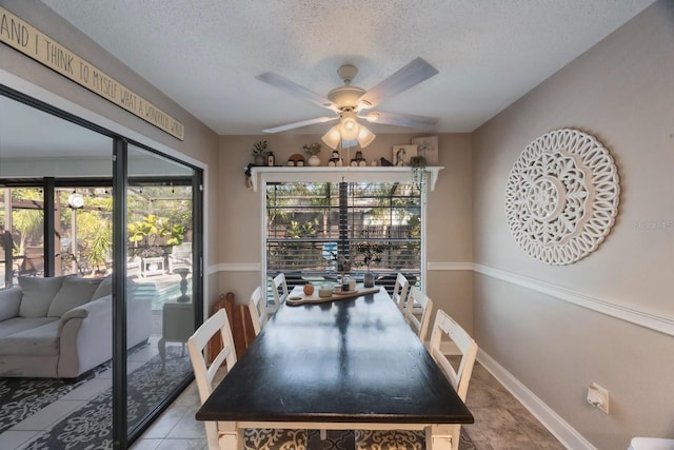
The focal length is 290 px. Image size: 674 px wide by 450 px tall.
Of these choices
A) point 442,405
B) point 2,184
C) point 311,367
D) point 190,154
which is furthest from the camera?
point 190,154

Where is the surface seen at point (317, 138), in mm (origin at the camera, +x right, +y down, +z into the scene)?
(-227, -1008, 3387)

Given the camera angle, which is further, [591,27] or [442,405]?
[591,27]

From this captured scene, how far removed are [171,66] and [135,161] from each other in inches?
28.4

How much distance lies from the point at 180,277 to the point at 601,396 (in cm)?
326

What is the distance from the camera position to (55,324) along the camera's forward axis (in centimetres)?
248

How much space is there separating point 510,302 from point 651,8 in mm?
2147

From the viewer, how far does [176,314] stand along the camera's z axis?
2734 millimetres

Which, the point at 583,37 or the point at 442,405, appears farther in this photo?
the point at 583,37

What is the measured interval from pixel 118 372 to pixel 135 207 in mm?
1138

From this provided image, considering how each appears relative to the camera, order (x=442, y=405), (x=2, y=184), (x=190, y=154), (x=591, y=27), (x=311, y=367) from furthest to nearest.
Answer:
(x=190, y=154) > (x=2, y=184) > (x=591, y=27) > (x=311, y=367) > (x=442, y=405)

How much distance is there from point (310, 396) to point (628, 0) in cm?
233

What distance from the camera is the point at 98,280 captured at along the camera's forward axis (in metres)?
2.15

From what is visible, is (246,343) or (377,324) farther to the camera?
(246,343)

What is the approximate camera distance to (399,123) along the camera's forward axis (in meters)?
2.14

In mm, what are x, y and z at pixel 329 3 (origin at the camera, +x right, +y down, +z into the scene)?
(-38, -1075, 1410)

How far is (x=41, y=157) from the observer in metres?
2.17

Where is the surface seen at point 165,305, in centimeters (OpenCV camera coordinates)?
(-153, 72, 260)

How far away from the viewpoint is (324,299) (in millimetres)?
2441

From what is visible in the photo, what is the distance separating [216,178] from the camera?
3357 mm

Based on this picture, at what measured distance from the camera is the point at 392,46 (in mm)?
1745

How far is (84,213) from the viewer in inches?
81.8

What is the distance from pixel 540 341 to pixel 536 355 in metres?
0.13
